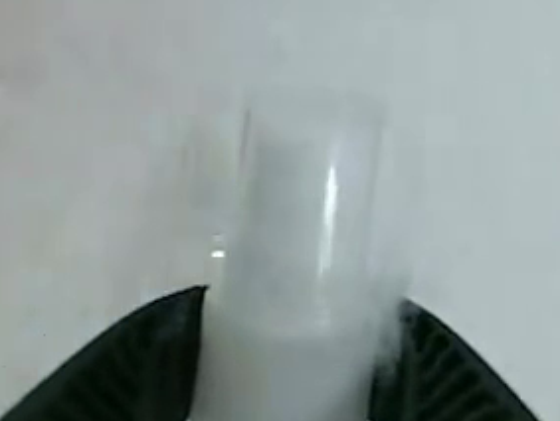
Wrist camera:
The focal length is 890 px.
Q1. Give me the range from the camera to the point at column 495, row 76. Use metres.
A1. Looks like 0.320 metres.

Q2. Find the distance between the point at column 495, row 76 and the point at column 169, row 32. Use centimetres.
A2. Roughly 11.7 centimetres.

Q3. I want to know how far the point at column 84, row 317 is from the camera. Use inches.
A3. Approximately 11.6 inches.

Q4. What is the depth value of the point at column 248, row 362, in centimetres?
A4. 12.5 centimetres.

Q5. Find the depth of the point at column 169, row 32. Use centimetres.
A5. I'd say 29.9 centimetres.

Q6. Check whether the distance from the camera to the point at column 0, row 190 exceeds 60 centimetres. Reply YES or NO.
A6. NO

